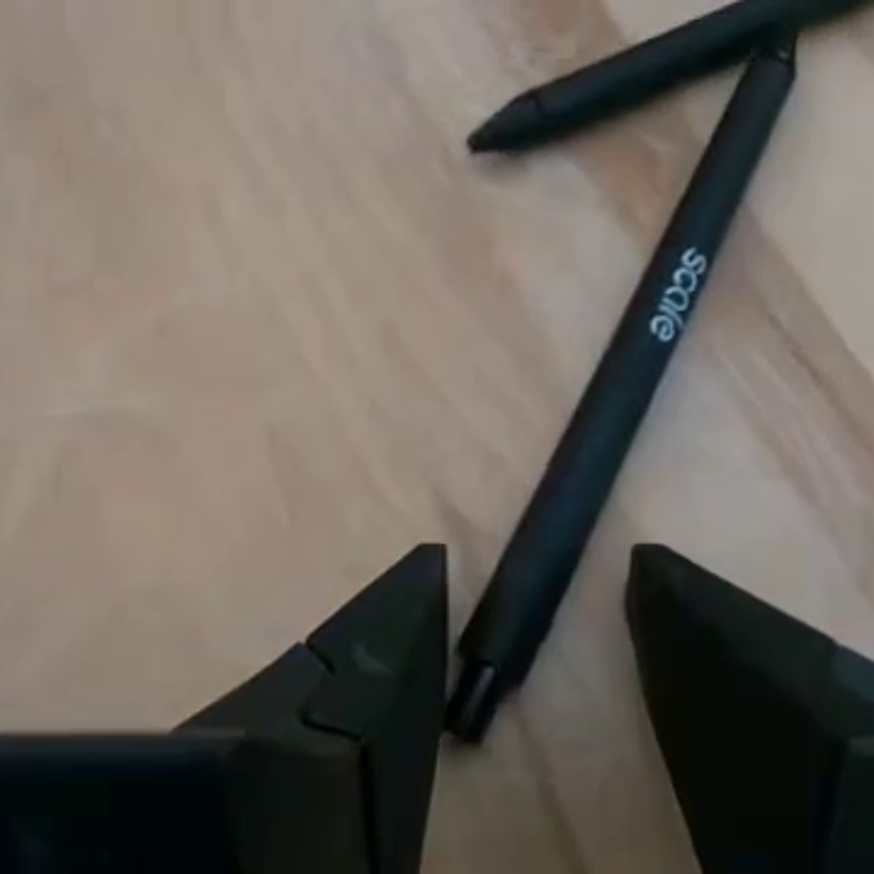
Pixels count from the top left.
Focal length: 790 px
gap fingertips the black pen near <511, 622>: 0.8 cm
